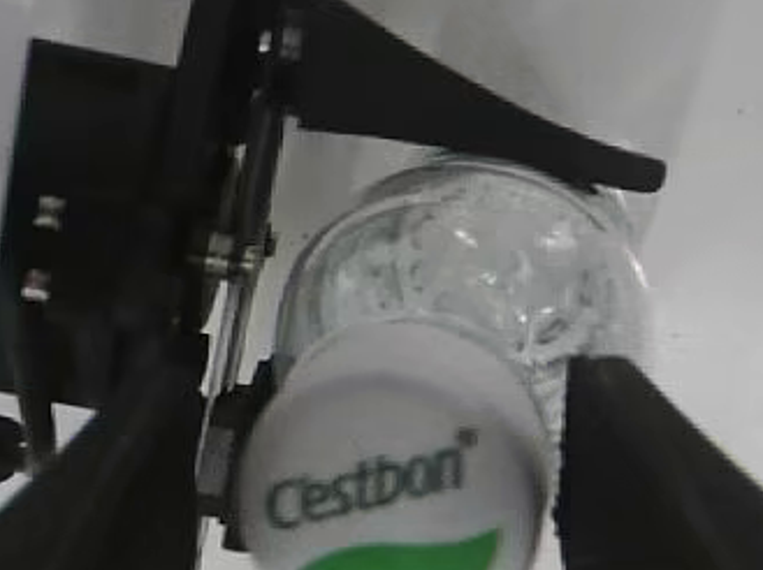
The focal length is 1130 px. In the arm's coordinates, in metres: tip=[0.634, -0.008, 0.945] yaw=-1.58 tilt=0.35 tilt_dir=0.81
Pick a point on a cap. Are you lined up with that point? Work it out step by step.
Cap: at (390, 494)
Spot straight below the gripper: (380, 446)
Error right in the image ≈ 0.004 m
Error up in the image ≈ 0.000 m
Image right, in the arm's axes = (cos(yaw), sin(yaw)) = (cos(-1.58), sin(-1.58)) = (-0.009, -1.000)
Image up, in the arm's axes = (-sin(yaw), cos(yaw)) = (1.000, -0.009)
Move = error right × image right + error up × image up = 0.004 × (-0.009, -1.000) + 0.000 × (1.000, -0.009) = (0.000, -0.004) m
Goal = tip + move = (0.634, -0.008) + (0.000, -0.004) = (0.634, -0.012) m
Distance to move = √(0.000² + (-0.004)²) = 0.004 m
Lined up (within 0.02 m)? 0.004 < 0.02, so yes
